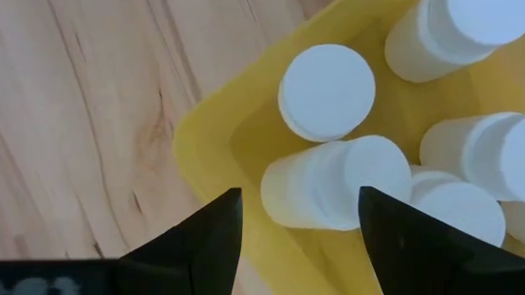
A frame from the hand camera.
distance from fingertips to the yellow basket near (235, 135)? about 9.7 cm
